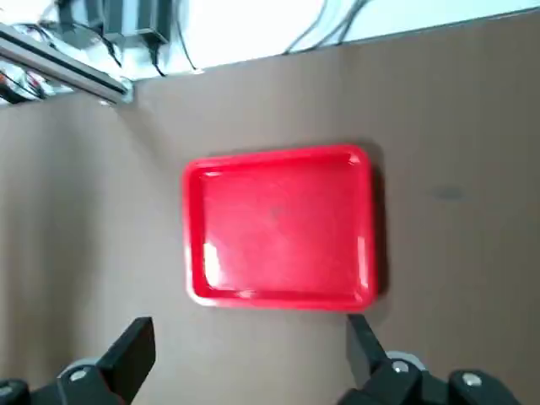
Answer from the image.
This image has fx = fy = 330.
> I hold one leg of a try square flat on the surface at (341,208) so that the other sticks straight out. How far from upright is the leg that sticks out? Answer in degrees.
approximately 1 degree
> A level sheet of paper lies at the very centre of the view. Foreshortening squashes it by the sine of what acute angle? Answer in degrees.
approximately 73 degrees
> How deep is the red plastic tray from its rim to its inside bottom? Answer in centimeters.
approximately 3.1 cm
